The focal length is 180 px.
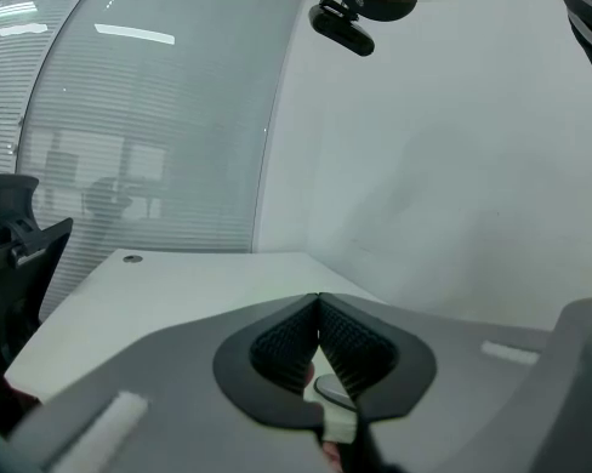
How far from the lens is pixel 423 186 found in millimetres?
465

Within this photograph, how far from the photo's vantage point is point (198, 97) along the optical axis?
57.2 centimetres

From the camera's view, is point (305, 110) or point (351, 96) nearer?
point (351, 96)

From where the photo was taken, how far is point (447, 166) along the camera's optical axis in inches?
15.56

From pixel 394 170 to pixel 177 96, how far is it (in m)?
0.875

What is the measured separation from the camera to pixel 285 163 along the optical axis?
826 mm

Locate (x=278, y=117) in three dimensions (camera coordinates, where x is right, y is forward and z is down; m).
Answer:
(-0.096, 0.742, -0.550)

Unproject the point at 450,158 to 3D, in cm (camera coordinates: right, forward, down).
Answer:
(44.3, 38.2, -21.5)

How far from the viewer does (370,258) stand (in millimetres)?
658

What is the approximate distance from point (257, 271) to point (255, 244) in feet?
0.812

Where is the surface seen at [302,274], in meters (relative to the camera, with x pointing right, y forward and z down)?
(0.023, 0.668, 0.140)

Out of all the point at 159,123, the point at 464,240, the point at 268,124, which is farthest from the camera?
the point at 268,124

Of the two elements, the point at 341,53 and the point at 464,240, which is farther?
the point at 341,53

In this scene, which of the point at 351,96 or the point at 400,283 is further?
the point at 351,96

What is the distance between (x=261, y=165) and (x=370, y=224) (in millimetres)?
542

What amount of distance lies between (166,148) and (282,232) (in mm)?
621

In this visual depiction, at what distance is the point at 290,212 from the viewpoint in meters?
0.911

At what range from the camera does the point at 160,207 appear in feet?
2.096

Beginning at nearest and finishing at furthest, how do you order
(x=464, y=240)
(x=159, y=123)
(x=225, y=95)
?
(x=464, y=240), (x=159, y=123), (x=225, y=95)

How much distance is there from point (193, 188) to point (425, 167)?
0.845 meters

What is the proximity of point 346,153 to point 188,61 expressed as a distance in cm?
78.9

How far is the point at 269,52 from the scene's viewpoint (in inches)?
24.55

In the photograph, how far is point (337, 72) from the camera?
712 mm
